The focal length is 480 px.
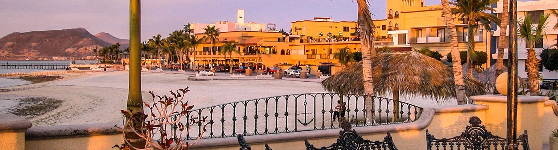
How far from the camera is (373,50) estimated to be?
47.1 feet

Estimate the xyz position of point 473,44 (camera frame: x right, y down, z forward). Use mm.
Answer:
(10730, -1668, 26344)

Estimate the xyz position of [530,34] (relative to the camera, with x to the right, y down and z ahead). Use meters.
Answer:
(8.87, -1.45, 16.81)

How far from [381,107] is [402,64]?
6854mm

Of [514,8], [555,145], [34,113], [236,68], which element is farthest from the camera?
[236,68]

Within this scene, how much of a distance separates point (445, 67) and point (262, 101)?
450 inches

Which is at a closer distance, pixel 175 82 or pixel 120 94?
pixel 120 94

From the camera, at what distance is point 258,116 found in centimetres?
1809

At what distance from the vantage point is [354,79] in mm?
14953

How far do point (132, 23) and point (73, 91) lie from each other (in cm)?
3646

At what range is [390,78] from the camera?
13.8m

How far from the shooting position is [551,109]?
927 centimetres

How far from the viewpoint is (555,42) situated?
4141 cm

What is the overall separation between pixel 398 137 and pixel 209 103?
17725 millimetres

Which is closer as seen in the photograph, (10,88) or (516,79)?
(516,79)

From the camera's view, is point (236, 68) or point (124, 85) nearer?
point (124, 85)

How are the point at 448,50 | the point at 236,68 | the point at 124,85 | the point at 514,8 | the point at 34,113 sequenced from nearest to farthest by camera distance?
the point at 514,8, the point at 34,113, the point at 124,85, the point at 448,50, the point at 236,68

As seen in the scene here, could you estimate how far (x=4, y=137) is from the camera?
471cm

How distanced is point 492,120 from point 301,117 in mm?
9434

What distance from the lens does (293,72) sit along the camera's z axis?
179 ft

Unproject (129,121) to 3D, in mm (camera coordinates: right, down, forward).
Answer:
(-1578, 490, 5020)

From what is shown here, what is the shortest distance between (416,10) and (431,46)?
9.20 m

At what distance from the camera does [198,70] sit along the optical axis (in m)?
71.8
